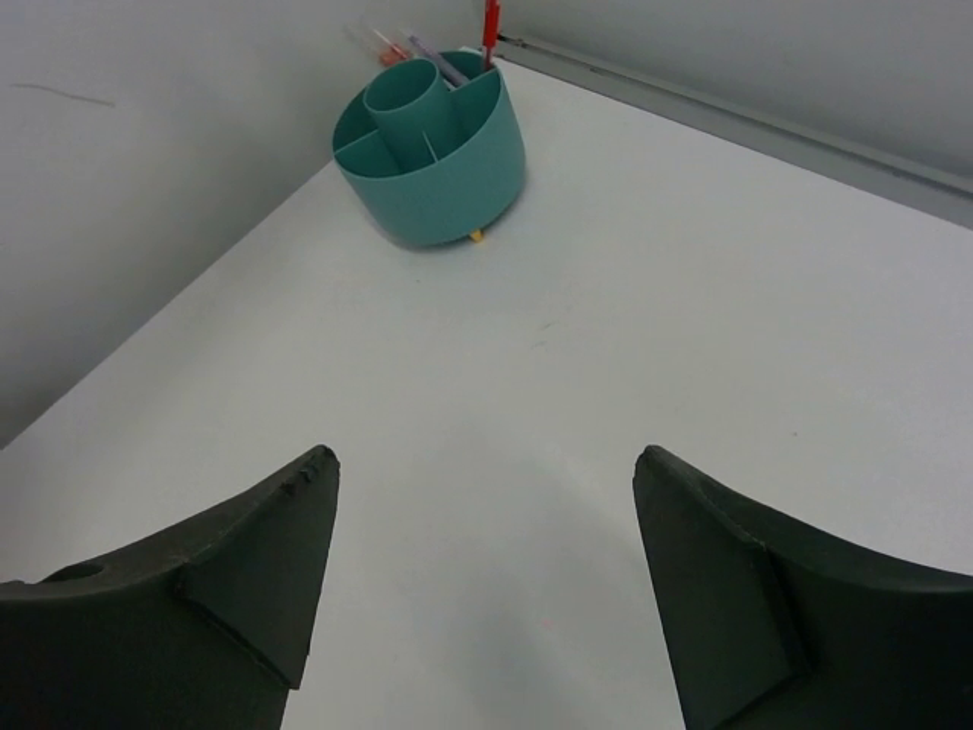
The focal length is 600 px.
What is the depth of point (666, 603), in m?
0.123
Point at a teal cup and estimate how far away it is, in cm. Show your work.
Pixel: (427, 151)
Endpoints: (401, 65), (458, 238)
Apparent size = √((458 - 401)² + (238 - 65)²) = 182 px
Real size ≈ 14.1 cm
Depth = focal length · real size / apparent size = 600 · 14.1 / 182 = 46.5 cm
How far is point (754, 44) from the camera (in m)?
0.491
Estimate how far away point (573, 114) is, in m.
0.553
